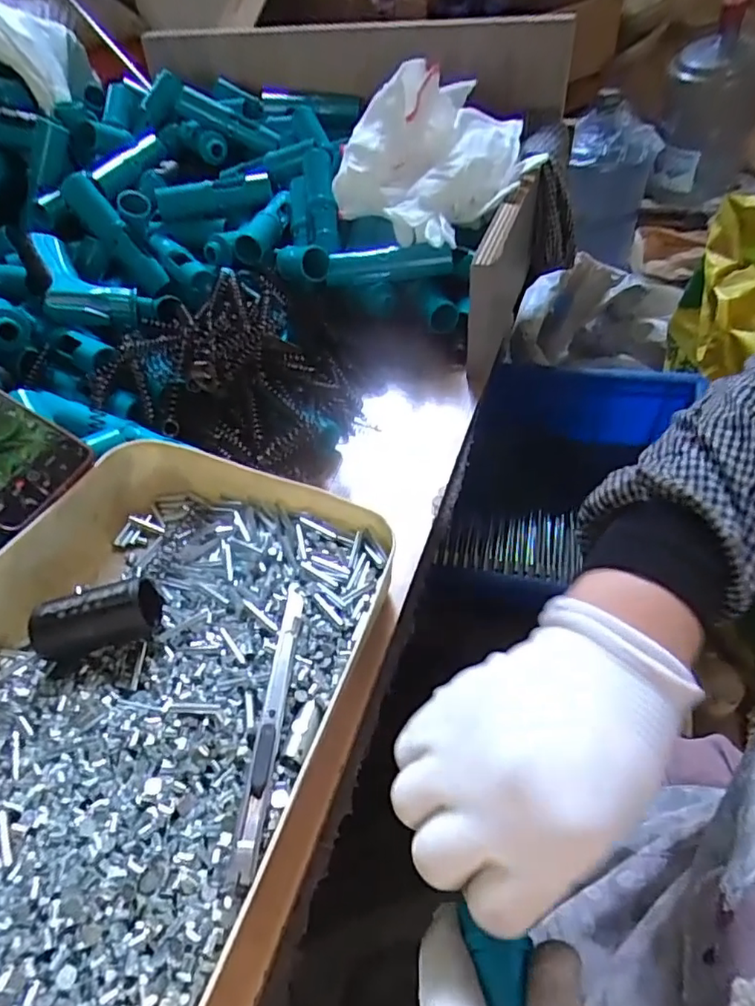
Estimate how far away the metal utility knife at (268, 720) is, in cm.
28.5
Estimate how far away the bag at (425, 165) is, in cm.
55.0
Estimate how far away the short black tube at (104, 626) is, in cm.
32.3
